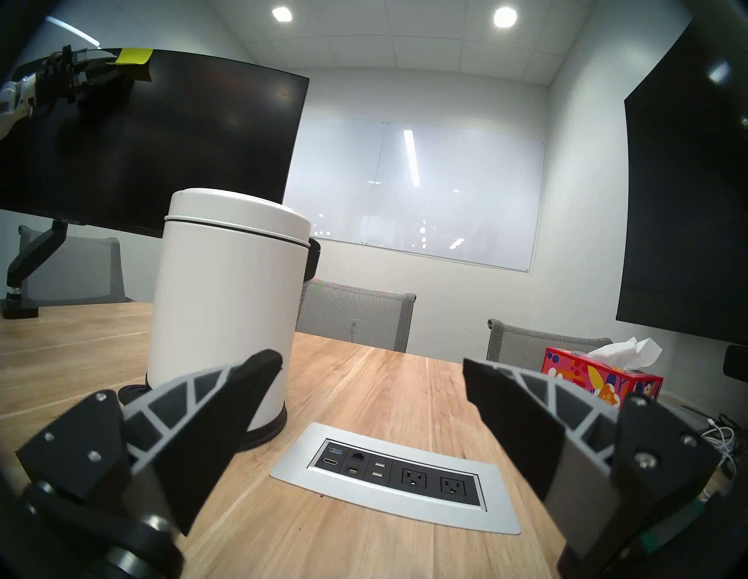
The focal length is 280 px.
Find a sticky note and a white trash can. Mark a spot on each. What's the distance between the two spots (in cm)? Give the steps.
Sticky note: at (131, 55), depth ≈ 37.6 cm
White trash can: at (237, 254), depth ≈ 26.5 cm
Difference across the image ≈ 49.3 cm
Depth difference = 37.6 − 26.5 = 11.1 cm
Distance = √(difference across the image² + depth difference²) = √(49.3² + 11.1²) = 50.5 cm
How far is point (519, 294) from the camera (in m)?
2.38
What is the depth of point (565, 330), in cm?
163.9
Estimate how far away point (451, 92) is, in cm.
253.0
